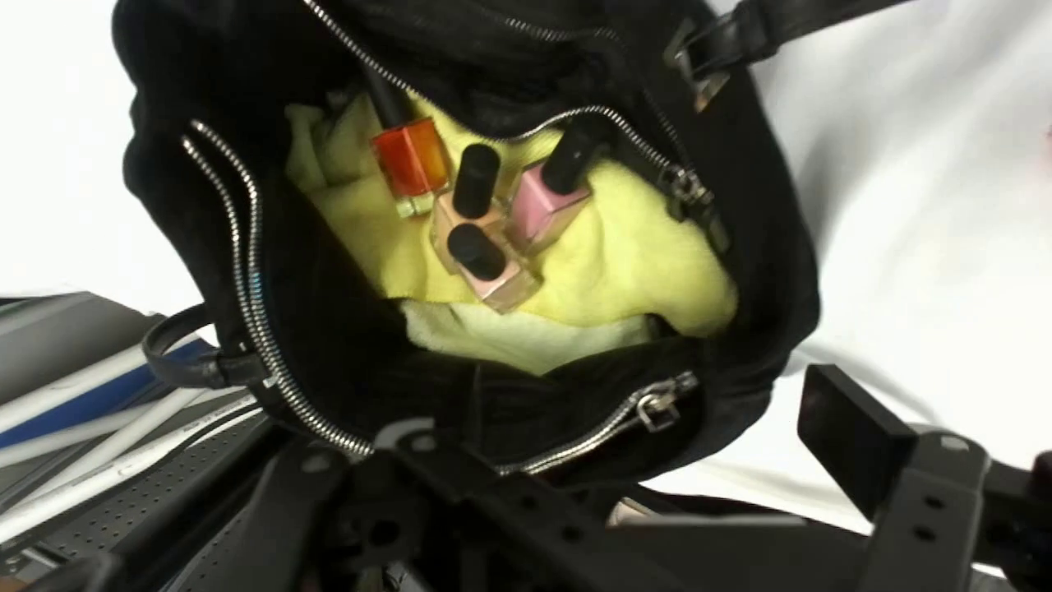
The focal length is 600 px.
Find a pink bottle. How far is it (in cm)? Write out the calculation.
Location: (553, 190)
Edge pixels: (530, 165), (582, 207)
Size in pixels = sqrt((582 - 530)**2 + (207 - 165)**2) = 67 px
Real size ~ 3.0 cm
Distance from the camera = focal length * real size / size in pixels = 600 * 3.0 / 67 = 26.9 cm
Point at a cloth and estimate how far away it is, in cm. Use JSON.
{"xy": [629, 265], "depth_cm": 30.0}
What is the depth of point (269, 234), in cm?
24.0
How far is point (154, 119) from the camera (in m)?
0.211
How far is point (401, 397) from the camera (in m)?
0.266
